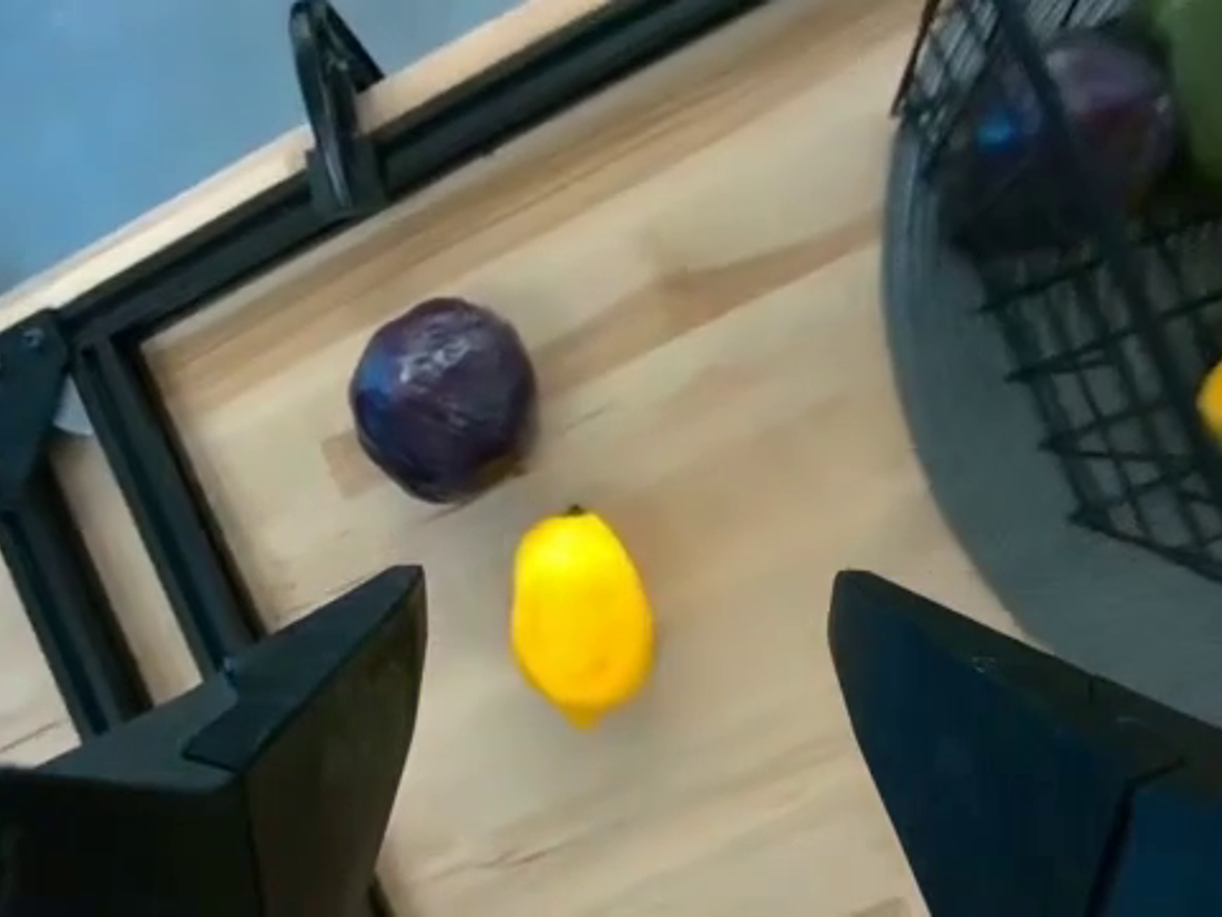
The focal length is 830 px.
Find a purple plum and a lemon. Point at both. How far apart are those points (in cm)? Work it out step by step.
Purple plum: pixel (441, 403), depth ≈ 25.9 cm
Lemon: pixel (581, 612), depth ≈ 26.3 cm
Difference across the image ≈ 7.9 cm
Depth difference = 26.3 - 25.9 = 0.4 cm
Distance = sqrt(difference across the image^2 + depth difference^2) = sqrt(7.9^2 + 0.4^2) = 7.9 cm
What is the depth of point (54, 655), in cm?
30.8
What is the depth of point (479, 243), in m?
0.310
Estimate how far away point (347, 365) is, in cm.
31.4
